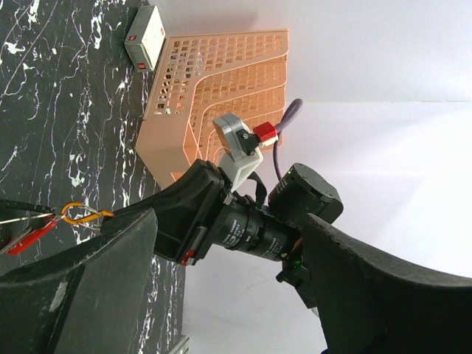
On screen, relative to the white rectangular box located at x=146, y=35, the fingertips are lower.
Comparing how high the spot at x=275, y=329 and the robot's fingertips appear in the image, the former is lower.
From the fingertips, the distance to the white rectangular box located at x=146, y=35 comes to 43 cm.
